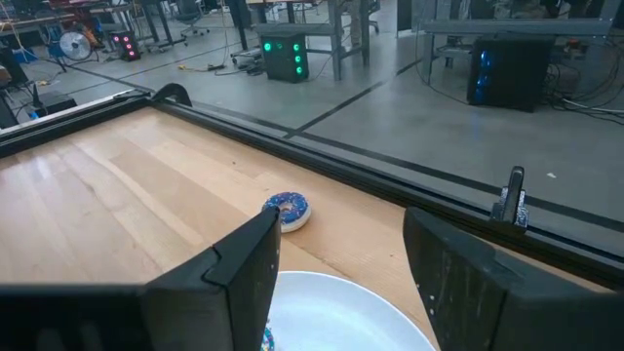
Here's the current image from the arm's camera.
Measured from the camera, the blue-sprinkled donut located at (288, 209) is 31.0 cm away.
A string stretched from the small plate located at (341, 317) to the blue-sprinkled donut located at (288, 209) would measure 12.8 cm.
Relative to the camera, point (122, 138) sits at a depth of 55.1 cm.
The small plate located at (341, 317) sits 20.5 cm from the camera.
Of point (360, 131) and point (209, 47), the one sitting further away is point (209, 47).
